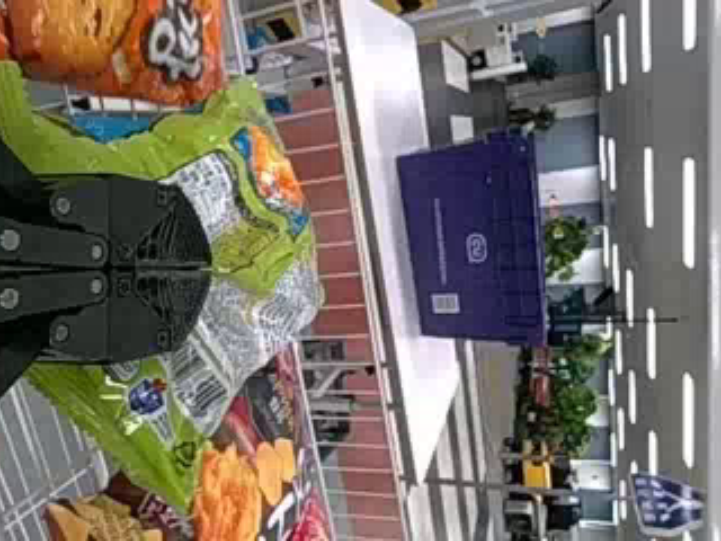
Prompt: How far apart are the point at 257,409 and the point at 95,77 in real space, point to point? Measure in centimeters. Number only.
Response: 22.9

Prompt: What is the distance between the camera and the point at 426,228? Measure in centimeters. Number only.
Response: 125.4

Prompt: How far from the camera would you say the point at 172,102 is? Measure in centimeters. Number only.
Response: 32.2

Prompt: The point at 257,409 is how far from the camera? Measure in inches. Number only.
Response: 13.7

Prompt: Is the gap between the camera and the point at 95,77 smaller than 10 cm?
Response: No

